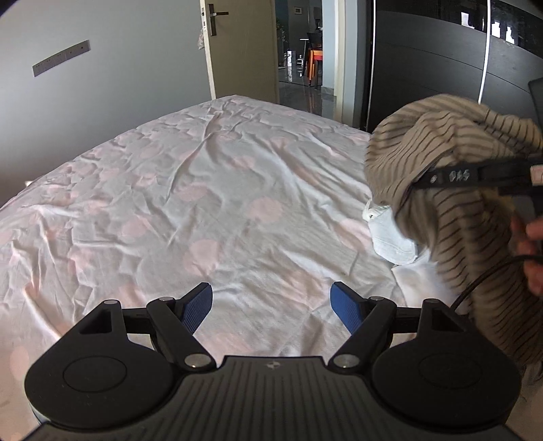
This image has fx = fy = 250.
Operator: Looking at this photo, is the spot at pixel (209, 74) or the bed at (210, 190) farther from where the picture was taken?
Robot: That would be the spot at pixel (209, 74).
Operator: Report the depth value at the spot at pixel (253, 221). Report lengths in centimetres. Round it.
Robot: It's roughly 46 centimetres from the lens.
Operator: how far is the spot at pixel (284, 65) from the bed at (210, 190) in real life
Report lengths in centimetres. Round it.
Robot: ~471 centimetres
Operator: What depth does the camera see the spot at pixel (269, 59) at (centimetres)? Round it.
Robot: 189 centimetres from the camera.
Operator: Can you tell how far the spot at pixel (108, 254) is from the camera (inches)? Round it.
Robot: Roughly 16 inches.
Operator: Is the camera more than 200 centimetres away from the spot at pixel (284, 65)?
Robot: yes
